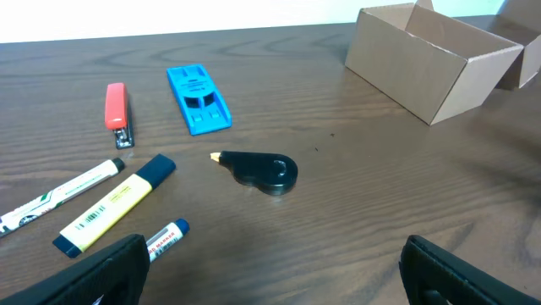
Q: A snug case is made for the box at (436, 63) and another for the blue package. Which case should the gripper reach for to store the box at (436, 63), the smaller box or the bigger box?
A: the bigger box
Q: If told to leave out the wider object, which of the box at (436, 63) or the blue package would you keep?
A: the blue package
